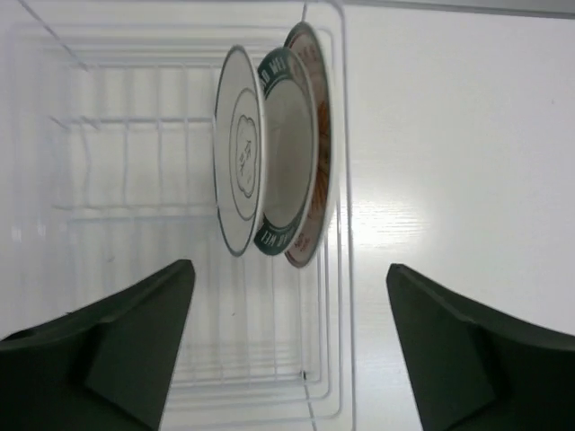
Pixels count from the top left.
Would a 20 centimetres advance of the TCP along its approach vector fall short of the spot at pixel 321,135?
nope
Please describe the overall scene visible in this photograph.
A wire rack stands on a pale, glossy surface and holds three plates upright, close together towards its upper right side. The plates have differing designs, including one with a dark green patterned rim and one with a brown patterned rim. Two dark gripper fingers extend into view from the lower corners.
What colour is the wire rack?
The wire rack is white.
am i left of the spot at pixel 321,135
yep
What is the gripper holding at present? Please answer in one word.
Nothing
